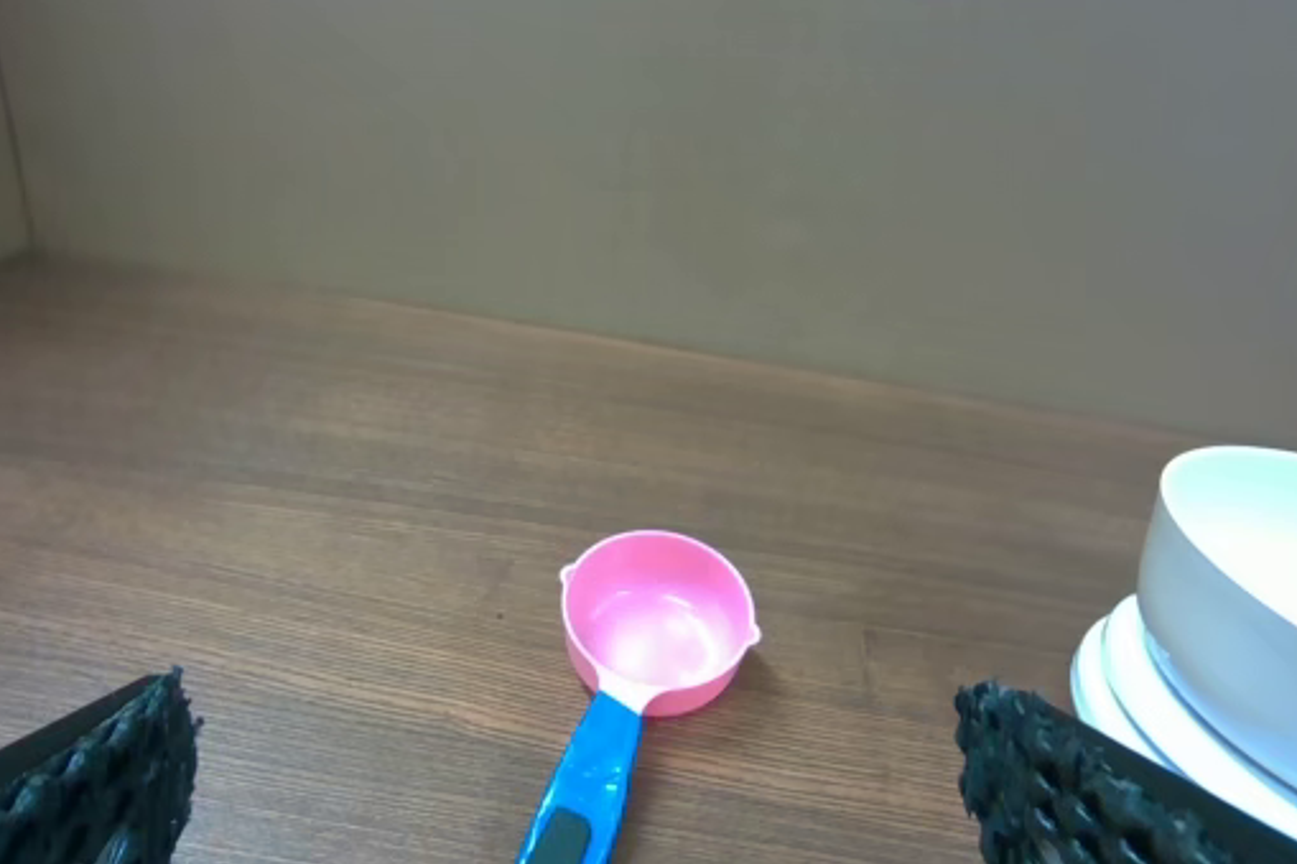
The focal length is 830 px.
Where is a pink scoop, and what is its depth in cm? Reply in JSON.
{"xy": [661, 630], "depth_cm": 35.2}
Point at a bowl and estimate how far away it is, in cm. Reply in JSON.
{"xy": [1277, 541], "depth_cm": 34.4}
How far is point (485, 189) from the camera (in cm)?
59.8
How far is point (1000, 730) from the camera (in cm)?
9.2
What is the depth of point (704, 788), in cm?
29.1
